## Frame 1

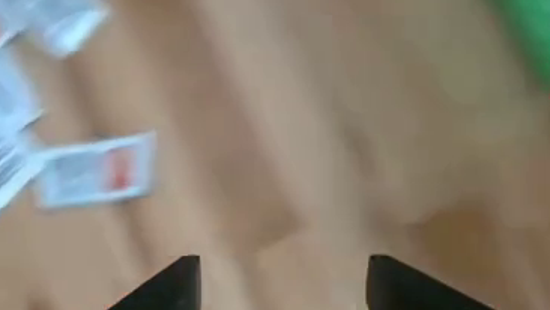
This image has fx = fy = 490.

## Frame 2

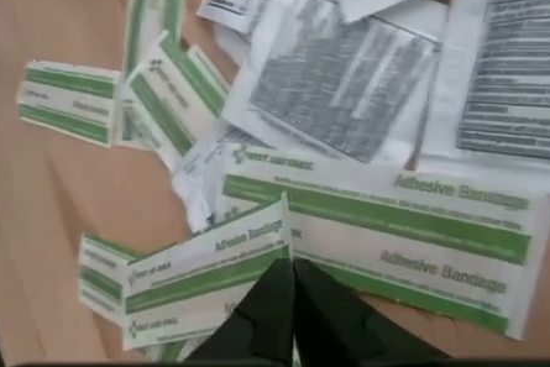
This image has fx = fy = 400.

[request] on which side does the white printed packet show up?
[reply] right
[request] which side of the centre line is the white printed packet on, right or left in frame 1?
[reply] left
